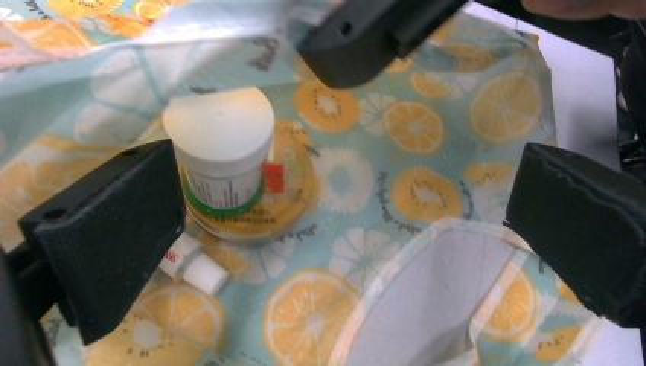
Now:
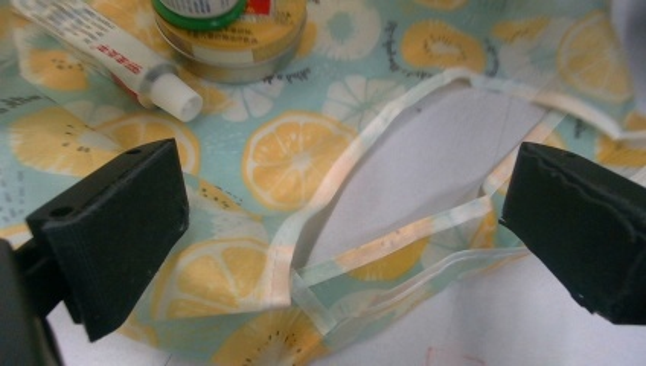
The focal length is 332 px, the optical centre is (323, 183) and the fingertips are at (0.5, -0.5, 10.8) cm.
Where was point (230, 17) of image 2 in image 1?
[252, 202]
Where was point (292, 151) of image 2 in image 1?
[305, 311]
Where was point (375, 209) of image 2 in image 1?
[381, 361]
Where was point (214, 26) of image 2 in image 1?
[239, 212]
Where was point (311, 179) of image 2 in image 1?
[325, 342]
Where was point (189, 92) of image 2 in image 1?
[218, 270]
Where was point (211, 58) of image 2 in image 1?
[235, 237]
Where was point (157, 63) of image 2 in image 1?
[191, 249]
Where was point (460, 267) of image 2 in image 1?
out of view
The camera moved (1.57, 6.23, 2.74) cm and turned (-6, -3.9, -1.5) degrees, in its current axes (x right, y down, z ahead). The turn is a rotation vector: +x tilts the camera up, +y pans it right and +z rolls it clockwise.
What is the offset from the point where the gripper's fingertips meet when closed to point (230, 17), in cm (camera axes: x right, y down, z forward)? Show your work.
Match in image 1: (252, 202)
Lens distortion: small
Corrected for the turn = (252, 202) rotated by (6, 3.9, 1.5) degrees = (275, 166)
Shift in y = 166 − 17 = 149 px
Pixels from centre = 166 − 183 = -17 px
Depth = (focal length × move down − pixels from centre × move ahead) / shift = (332 × 6.23 − (-17) × 2.74) / 149 = (2068.36 − (-46.58)) / 149 = 2114.94 / 149 = 14.2 cm
Right of the camera = (x − centre x) × depth / focal length = (230 − 323) × 14.2 / 332 = -4.0 cm
Down from the camera = (y − centre y) × depth / focal length = (17 − 183) × 14.2 / 332 = -7.1 cm
Offset = (right, down, depth) − fingertips = (-4.0, -7.1, 14.2) − (0.5, -0.5, 10.8) = (-4.5, -6.6, 3.4) cm
Would the fingertips close on that exact spot? no
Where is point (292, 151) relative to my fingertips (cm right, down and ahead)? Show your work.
Match in image 1: (305, 311)
Lens distortion: small
Corrected for the turn = (305, 311) rotated by (6, 3.9, 1.5) degrees = (325, 272)
Shift in y = 272 − 151 = 121 px
Pixels from centre = 272 − 183 = 89 px
Depth = (focal length × move down − pixels from centre × move ahead) / shift = (332 × 6.23 − 89 × 2.74) / 121 = (2068.36 − 243.86) / 121 = 1824.5 / 121 = 15.1 cm
Right of the camera = (x − centre x) × depth / focal length = (292 − 323) × 15.1 / 332 = -1.4 cm
Down from the camera = (y − centre y) × depth / focal length = (151 − 183) × 15.1 / 332 = -1.5 cm
Offset = (right, down, depth) − fingertips = (-1.4, -1.5, 15.1) − (0.5, -0.5, 10.8) = (-1.9, -1.0, 4.3) cm
Would the fingertips close on that exact spot? no
